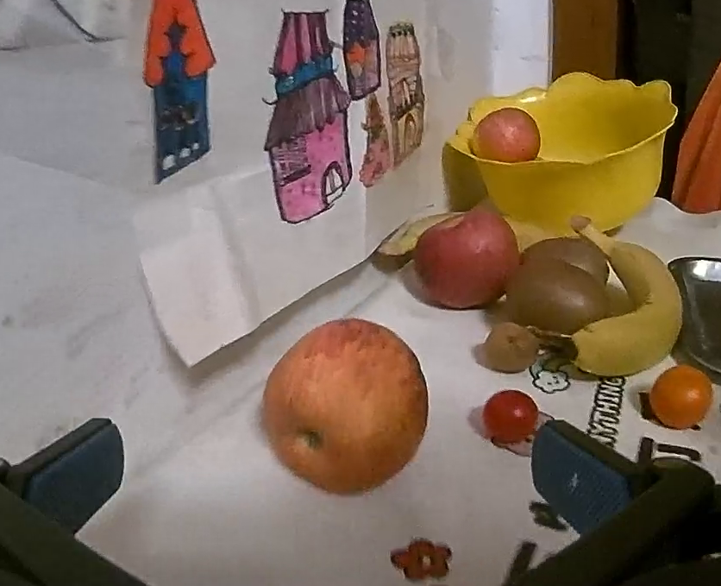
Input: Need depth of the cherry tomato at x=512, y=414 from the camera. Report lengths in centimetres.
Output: 28.1 cm
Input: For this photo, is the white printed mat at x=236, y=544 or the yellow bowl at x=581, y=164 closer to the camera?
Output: the white printed mat
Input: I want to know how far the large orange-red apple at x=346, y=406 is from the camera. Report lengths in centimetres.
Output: 22.9 cm
